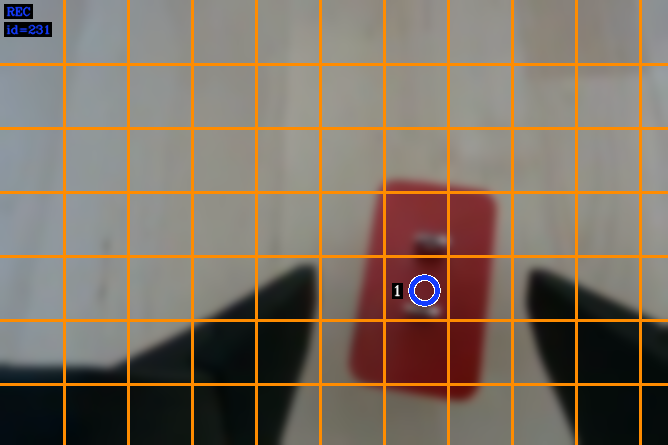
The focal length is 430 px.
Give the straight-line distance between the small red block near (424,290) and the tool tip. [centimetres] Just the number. 1.7
